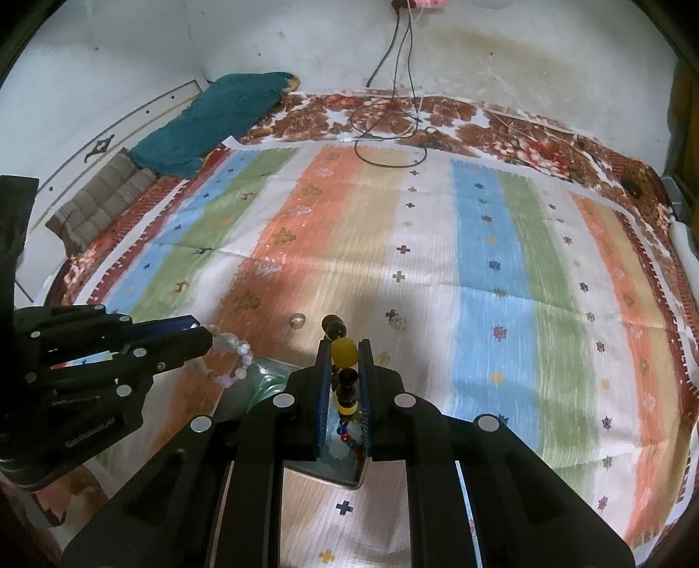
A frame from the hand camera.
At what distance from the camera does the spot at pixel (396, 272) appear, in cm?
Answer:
~36.2 cm
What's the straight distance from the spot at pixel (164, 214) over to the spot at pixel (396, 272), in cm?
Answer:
~55.3 cm
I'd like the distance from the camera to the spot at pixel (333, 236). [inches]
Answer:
~16.3 in
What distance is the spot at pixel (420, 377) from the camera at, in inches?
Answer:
~10.7 in
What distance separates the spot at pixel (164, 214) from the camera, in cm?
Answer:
~51.8 cm
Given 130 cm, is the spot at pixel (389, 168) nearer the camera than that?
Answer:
Yes
